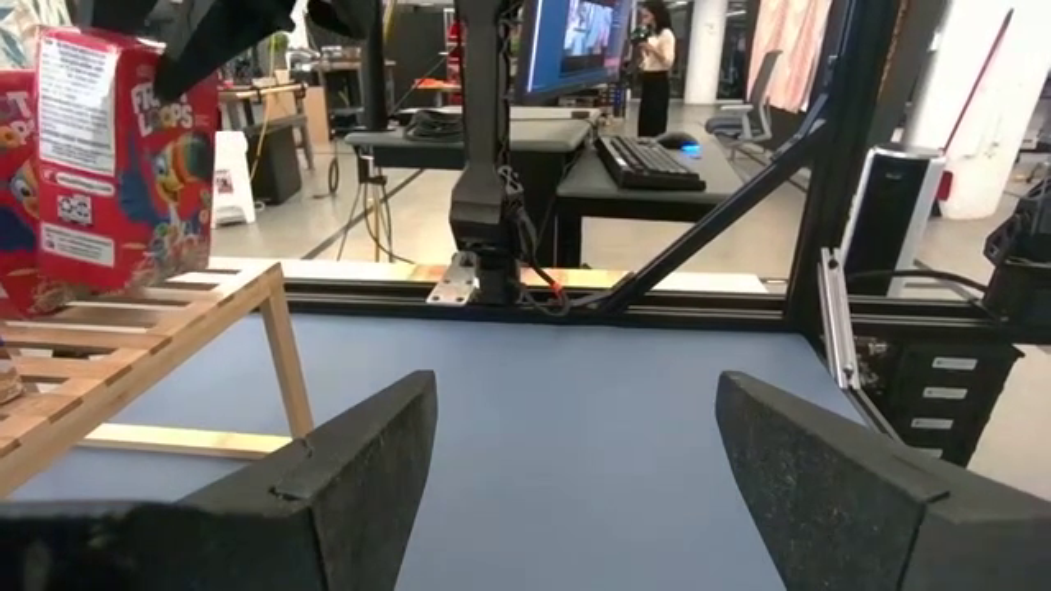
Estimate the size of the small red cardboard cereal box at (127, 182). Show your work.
Actual span ≈ 12.0 cm
Opposite edges: (127, 36), (127, 288)
Span in the image = 288 - 36 = 252 px
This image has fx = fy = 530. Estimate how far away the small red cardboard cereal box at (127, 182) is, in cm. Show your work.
Depth = focal length * actual span / span in the image = 530 * 12.0 / 252 = 25.2 cm
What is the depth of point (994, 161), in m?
3.457
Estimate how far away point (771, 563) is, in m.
0.339
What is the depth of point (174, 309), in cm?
30.2
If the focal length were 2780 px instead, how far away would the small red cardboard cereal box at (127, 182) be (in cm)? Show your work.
Depth = focal length * actual span / span in the image = 2780 * 12.0 / 252 = 132.4 cm
